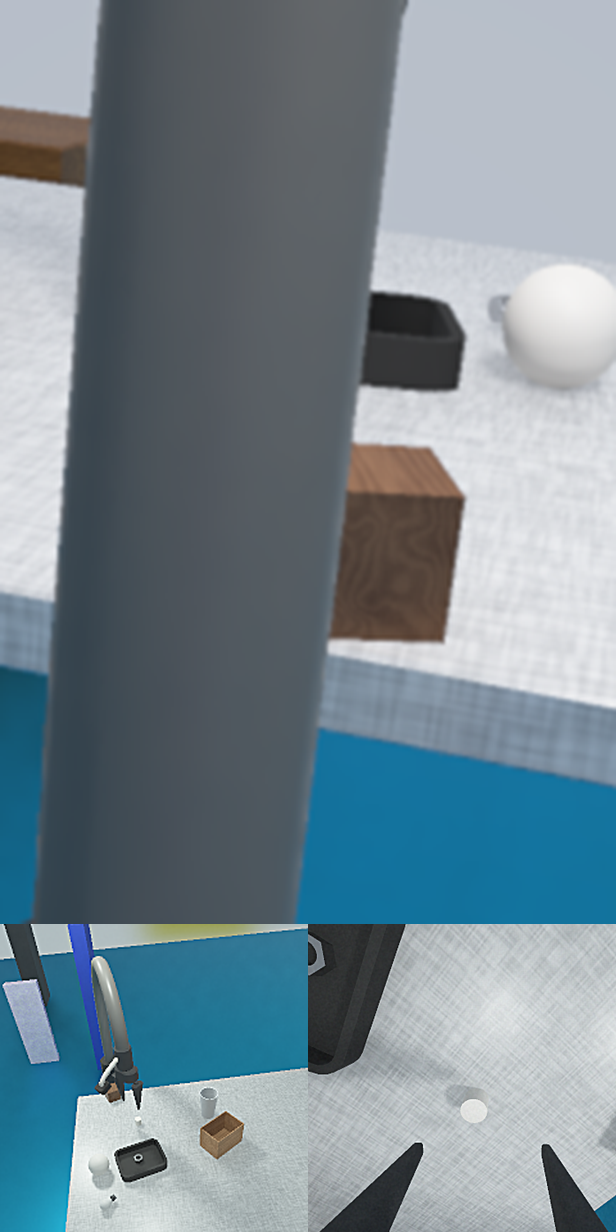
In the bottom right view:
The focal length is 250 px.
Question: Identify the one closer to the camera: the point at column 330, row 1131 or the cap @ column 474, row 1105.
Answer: cap @ column 474, row 1105

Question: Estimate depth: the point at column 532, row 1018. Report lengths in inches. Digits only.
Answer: 8

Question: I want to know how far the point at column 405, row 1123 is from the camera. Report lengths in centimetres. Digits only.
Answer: 26

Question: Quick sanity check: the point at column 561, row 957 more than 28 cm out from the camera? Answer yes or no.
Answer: no

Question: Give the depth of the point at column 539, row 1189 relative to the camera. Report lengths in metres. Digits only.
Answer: 0.26

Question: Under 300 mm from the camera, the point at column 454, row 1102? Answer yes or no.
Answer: yes

